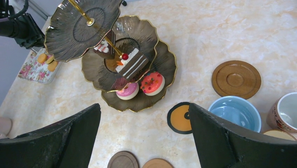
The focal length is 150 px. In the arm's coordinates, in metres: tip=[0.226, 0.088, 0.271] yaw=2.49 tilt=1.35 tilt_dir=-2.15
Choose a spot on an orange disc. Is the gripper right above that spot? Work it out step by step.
Orange disc: at (179, 118)
Spot straight below the gripper: (179, 139)
Gap right in the image ≈ 0.004 m
Gap up in the image ≈ 0.052 m
Image right, in the arm's axes = (cos(yaw), sin(yaw)) = (cos(2.49), sin(2.49)) = (-0.795, 0.606)
Image up, in the arm's axes = (-sin(yaw), cos(yaw)) = (-0.606, -0.795)
Move = gap right × image right + gap up × image up = 0.004 × (-0.795, 0.606) + 0.052 × (-0.606, -0.795) = (-0.035, -0.039) m
New position = tip + move = (0.226, 0.088) + (-0.035, -0.039) = (0.191, 0.049) m
Length of the move = √((-0.035)² + (-0.039)²) = 0.052 m
Lined up (within 0.02 m)? 0.052 ≥ 0.02, so no
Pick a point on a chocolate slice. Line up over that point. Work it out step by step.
Chocolate slice: at (133, 65)
Spot straight below the gripper: (179, 139)
Gap right in the image ≈ -0.063 m
Gap up in the image ≈ 0.129 m
Image right, in the arm's axes = (cos(yaw), sin(yaw)) = (cos(2.49), sin(2.49)) = (-0.795, 0.606)
Image up, in the arm's axes = (-sin(yaw), cos(yaw)) = (-0.606, -0.795)
Move = gap right × image right + gap up × image up = -0.063 × (-0.795, 0.606) + 0.129 × (-0.606, -0.795) = (-0.028, -0.141) m
New position = tip + move = (0.226, 0.088) + (-0.028, -0.141) = (0.198, -0.053) m
Length of the move = √((-0.028)² + (-0.141)²) = 0.144 m
Already lined up (within 0.02 m)? 0.144 ≥ 0.02, so no
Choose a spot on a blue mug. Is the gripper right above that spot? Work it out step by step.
Blue mug: at (234, 111)
Spot straight below the gripper: (179, 139)
Gap right in the image ≈ 0.131 m
Gap up in the image ≈ 0.052 m
Image right, in the arm's axes = (cos(yaw), sin(yaw)) = (cos(2.49), sin(2.49)) = (-0.795, 0.606)
Image up, in the arm's axes = (-sin(yaw), cos(yaw)) = (-0.606, -0.795)
Move = gap right × image right + gap up × image up = 0.131 × (-0.795, 0.606) + 0.052 × (-0.606, -0.795) = (-0.136, 0.038) m
New position = tip + move = (0.226, 0.088) + (-0.136, 0.038) = (0.090, 0.126) m
Length of the move = √((-0.136)² + 0.038²) = 0.141 m
Lined up (within 0.02 m)? 0.141 ≥ 0.02, so no
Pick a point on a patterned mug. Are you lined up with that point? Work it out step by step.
Patterned mug: at (285, 110)
Spot straight below the gripper: (179, 139)
Gap right in the image ≈ 0.222 m
Gap up in the image ≈ 0.044 m
Image right, in the arm's axes = (cos(yaw), sin(yaw)) = (cos(2.49), sin(2.49)) = (-0.795, 0.606)
Image up, in the arm's axes = (-sin(yaw), cos(yaw)) = (-0.606, -0.795)
Move = gap right × image right + gap up × image up = 0.222 × (-0.795, 0.606) + 0.044 × (-0.606, -0.795) = (-0.203, 0.100) m
New position = tip + move = (0.226, 0.088) + (-0.203, 0.100) = (0.023, 0.188) m
Length of the move = √((-0.203)² + 0.100²) = 0.226 m
Lined up (within 0.02 m)? 0.226 ≥ 0.02, so no
